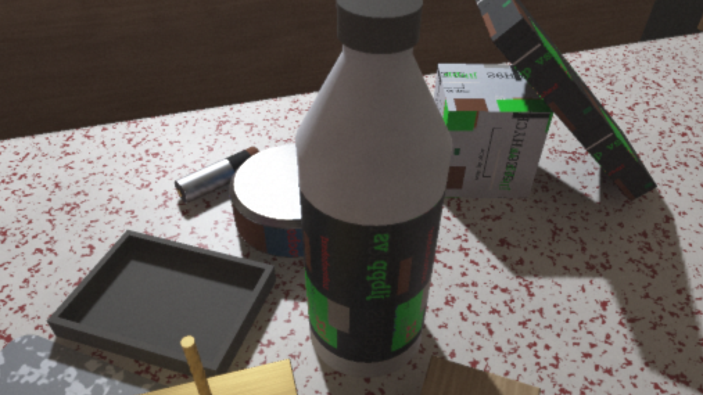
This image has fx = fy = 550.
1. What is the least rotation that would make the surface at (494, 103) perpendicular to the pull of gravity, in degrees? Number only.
0
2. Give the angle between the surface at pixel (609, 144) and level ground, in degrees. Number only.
90
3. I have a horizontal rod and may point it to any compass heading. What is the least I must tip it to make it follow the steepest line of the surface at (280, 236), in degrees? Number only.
90
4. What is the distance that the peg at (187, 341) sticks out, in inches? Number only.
2.7
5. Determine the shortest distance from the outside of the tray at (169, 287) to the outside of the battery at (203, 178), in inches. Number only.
1.7
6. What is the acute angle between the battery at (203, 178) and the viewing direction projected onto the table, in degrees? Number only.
49
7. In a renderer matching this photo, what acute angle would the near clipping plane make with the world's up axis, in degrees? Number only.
42
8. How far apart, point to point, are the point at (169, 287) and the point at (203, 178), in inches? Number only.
3.5
